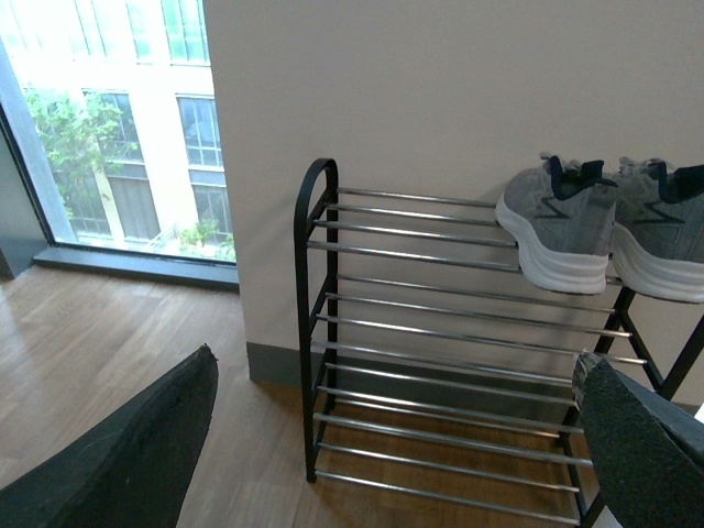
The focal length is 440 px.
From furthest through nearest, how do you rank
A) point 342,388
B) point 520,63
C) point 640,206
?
1. point 342,388
2. point 520,63
3. point 640,206

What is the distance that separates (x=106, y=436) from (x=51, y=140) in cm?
154.3

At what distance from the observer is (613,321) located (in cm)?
66.3

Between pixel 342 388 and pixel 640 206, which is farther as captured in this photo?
pixel 342 388

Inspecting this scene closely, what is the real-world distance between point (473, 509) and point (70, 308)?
1.170 m

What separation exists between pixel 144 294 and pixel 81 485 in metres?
1.368

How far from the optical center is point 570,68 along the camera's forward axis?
1.695 feet

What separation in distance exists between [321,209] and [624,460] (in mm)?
511

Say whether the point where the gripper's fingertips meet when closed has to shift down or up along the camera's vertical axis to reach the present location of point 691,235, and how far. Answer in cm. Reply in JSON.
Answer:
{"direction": "up", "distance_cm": 5.1}

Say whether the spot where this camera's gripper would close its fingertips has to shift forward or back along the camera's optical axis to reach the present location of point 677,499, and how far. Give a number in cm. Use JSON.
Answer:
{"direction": "back", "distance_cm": 3.1}

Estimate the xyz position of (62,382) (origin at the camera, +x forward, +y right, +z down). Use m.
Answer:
(1.011, -0.673, 0.260)

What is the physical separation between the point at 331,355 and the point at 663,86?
0.623 meters

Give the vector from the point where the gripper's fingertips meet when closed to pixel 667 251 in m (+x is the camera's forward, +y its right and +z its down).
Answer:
(0.281, 0.269, -0.038)

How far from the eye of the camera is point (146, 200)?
1.333 meters

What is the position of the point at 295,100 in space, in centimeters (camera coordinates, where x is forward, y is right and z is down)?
(59.8, -7.7, -23.1)

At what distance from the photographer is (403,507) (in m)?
0.730

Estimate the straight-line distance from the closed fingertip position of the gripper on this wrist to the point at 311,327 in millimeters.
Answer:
515

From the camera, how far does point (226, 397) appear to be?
36.06 inches

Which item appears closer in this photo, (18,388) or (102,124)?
(18,388)

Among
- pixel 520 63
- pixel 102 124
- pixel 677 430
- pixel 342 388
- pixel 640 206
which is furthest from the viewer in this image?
pixel 102 124

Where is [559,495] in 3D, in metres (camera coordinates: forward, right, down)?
(0.740, 0.353, 0.383)

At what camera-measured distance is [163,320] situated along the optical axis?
47.09 inches

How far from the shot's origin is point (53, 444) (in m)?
0.855

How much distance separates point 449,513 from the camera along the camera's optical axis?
724 millimetres

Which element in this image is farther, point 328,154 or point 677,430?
point 328,154

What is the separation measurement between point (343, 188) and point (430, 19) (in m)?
0.234

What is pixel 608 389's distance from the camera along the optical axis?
8.6 cm
